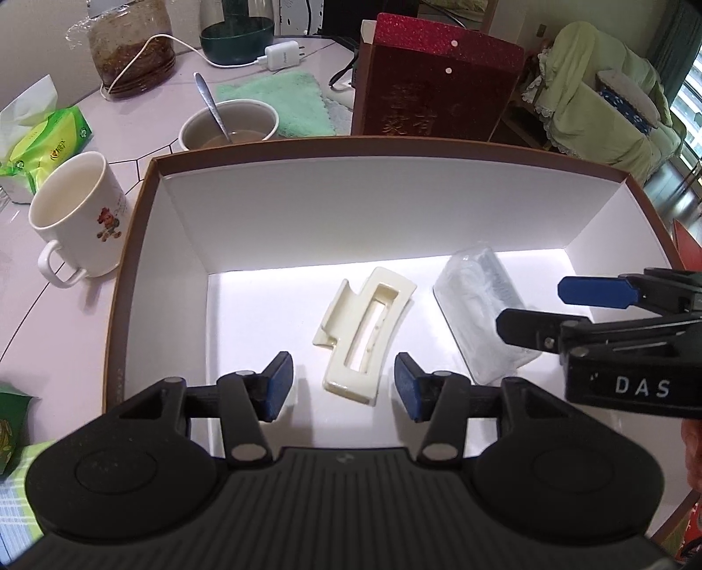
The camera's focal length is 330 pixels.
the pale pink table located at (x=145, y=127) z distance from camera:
14 in
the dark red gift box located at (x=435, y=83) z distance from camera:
7 in
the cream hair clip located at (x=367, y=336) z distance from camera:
8 in
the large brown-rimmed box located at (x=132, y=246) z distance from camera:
5 in
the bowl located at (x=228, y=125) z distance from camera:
10 in
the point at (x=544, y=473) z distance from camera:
2 in
